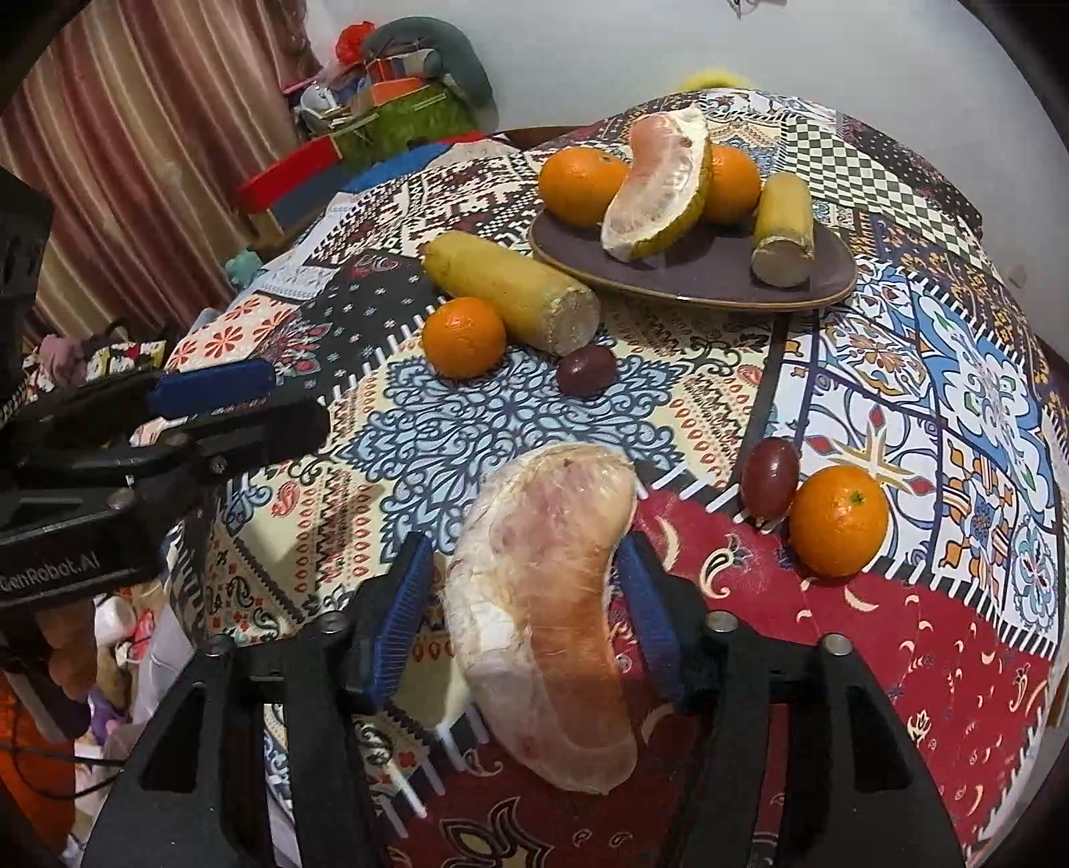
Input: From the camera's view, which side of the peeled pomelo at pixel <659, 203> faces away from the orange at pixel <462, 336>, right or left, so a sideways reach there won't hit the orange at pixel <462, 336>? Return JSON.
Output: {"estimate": "right"}
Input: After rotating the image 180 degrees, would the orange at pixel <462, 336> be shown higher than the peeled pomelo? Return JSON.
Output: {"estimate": "yes"}
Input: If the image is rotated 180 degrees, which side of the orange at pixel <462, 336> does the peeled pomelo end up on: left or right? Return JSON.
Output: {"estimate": "left"}
